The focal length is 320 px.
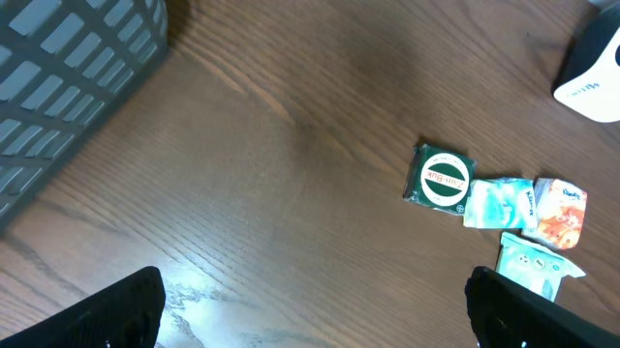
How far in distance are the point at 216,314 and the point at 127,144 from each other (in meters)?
0.19

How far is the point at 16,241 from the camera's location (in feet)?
0.95

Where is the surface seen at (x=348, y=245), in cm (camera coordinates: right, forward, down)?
(3.8, 33.6, 7.5)

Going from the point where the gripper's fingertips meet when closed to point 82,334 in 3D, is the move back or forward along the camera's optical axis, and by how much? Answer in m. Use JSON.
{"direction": "back", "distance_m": 0.032}

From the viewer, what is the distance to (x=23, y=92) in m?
0.18

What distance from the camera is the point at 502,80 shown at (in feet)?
1.25

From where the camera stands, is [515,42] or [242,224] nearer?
[242,224]

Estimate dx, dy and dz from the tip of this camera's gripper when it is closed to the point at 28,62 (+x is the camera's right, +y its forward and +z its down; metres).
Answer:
(-0.155, 0.075, -0.095)

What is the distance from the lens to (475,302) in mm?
91

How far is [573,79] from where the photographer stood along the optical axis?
0.36 metres

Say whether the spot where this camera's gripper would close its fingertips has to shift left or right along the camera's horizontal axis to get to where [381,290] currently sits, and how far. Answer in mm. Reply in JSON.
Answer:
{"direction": "right", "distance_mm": 75}

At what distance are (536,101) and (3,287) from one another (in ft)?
1.97

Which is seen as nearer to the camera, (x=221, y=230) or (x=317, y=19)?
(x=221, y=230)

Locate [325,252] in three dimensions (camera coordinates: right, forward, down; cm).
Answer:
(1.4, 33.2, 8.2)

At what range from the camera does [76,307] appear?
67 millimetres

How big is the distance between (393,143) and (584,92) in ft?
0.76

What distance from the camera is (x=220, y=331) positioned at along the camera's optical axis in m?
0.31

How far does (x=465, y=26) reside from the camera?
38.0 cm

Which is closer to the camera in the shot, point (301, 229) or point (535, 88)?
point (301, 229)

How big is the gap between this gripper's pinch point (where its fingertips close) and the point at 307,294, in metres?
0.25

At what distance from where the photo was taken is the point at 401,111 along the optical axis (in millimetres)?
358

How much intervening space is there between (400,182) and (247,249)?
18.1cm

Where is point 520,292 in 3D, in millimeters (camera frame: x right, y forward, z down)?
(49, 74, 28)

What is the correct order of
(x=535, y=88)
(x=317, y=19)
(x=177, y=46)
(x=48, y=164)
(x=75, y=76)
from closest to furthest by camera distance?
1. (x=75, y=76)
2. (x=48, y=164)
3. (x=177, y=46)
4. (x=317, y=19)
5. (x=535, y=88)

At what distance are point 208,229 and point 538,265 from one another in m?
0.36

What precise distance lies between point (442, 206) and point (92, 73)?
0.33 m

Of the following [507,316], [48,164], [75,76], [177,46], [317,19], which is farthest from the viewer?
[317,19]
